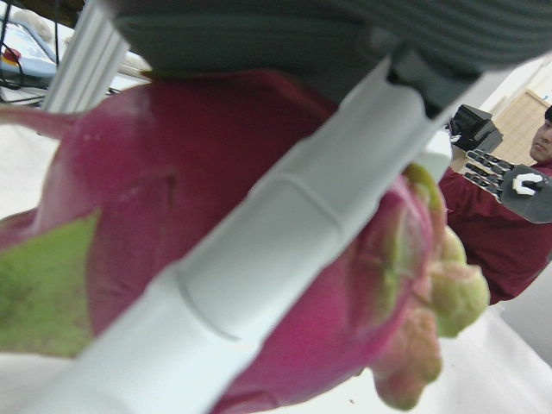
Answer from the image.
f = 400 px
**Question:** Where along the depth axis is point x=380, y=309, counting from the camera?
**Answer:** 91 mm

**Question:** Tell me by how much point x=125, y=178 is farther from the camera than point x=189, y=332.
**Answer:** 28 mm

**Question:** By how much does the camera's distance to point x=484, y=335 exceed its distance to point x=353, y=325?
**Answer:** 948 mm

**Question:** What depth does the camera see the fruit at pixel x=173, y=172 at?
**Answer:** 87 mm

**Question:** camera to point x=183, y=138 distance pls
**Answer:** 90 mm

